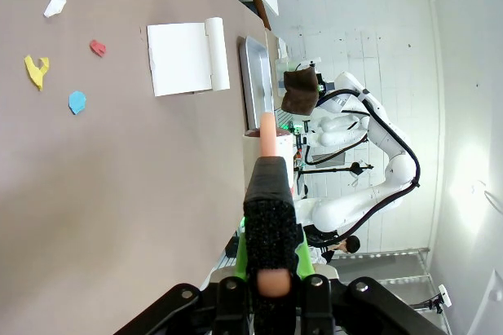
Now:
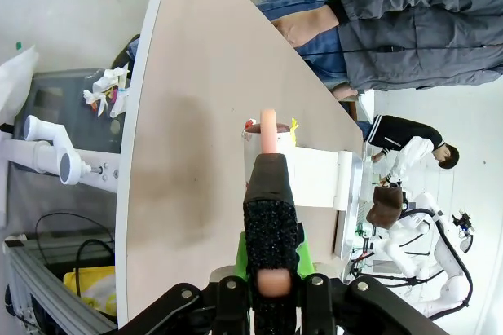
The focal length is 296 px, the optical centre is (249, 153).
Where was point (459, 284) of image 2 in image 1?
[403, 163]
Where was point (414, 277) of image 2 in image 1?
[357, 165]
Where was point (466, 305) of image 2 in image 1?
[417, 185]
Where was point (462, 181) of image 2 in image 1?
[389, 65]
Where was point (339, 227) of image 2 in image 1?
[251, 121]
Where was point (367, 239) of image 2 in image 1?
[299, 135]
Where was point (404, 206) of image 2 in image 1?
[321, 88]
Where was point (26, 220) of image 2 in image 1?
out of view
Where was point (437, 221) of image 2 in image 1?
[364, 100]
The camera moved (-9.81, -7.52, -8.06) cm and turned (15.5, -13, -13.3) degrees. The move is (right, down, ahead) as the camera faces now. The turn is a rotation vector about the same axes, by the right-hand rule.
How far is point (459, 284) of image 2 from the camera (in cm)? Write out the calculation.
Same point in image 1: (403, 163)
Lens distortion: too large to triangulate
Depth by eye ≈ 84.1 cm
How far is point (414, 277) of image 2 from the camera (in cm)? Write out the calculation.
Same point in image 1: (357, 165)
Lens distortion: too large to triangulate
Depth by eye ≈ 233.9 cm
